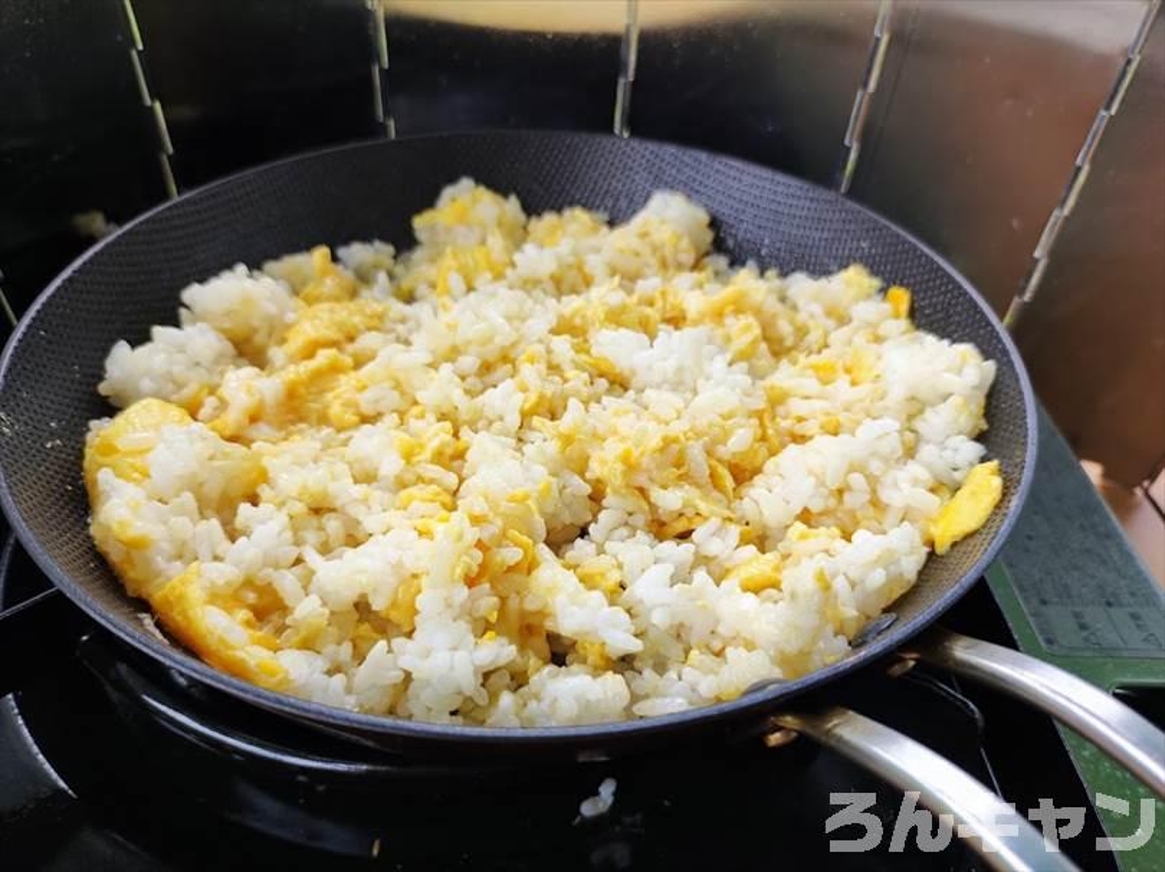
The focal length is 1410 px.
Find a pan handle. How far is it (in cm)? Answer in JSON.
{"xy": [1054, 698], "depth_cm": 26.5}
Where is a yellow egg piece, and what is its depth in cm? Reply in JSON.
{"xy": [217, 629], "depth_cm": 29.1}
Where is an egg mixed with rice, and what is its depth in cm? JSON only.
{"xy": [531, 468], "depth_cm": 33.0}
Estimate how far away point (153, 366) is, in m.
0.350
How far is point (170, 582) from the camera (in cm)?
30.3
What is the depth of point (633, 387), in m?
0.368
